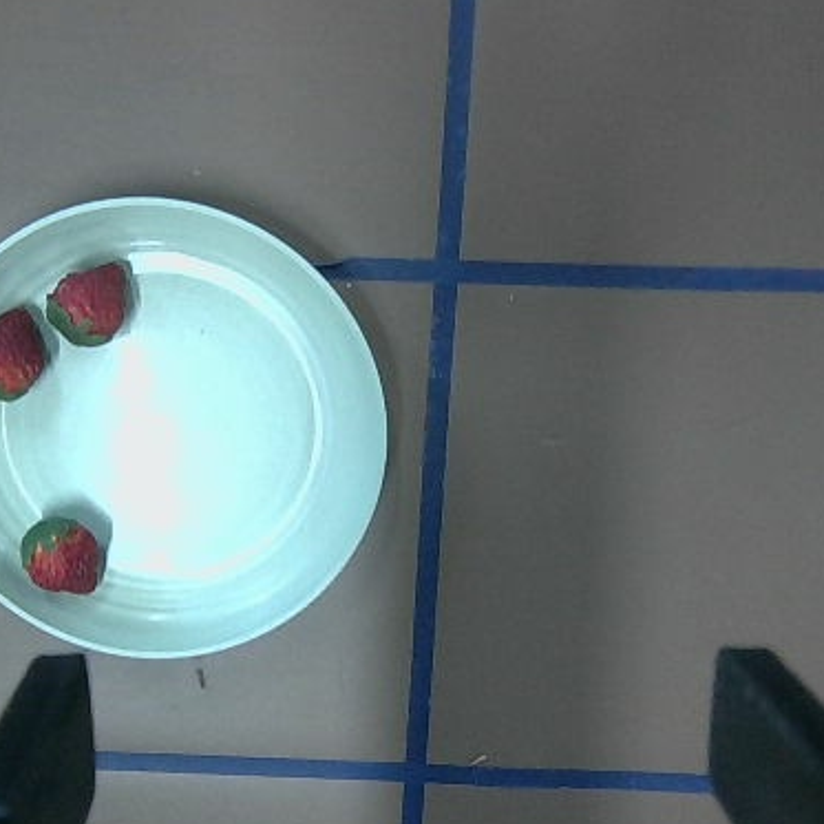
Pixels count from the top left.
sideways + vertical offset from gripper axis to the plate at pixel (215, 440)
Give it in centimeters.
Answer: The alignment correction needed for the plate at pixel (215, 440) in the gripper frame is 7 cm left and 3 cm down.
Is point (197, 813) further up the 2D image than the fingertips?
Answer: No.
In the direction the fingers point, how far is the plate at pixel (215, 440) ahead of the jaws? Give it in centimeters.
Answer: About 29 cm.
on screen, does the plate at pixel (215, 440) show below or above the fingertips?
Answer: The plate at pixel (215, 440) appears above the fingertips in the photo.
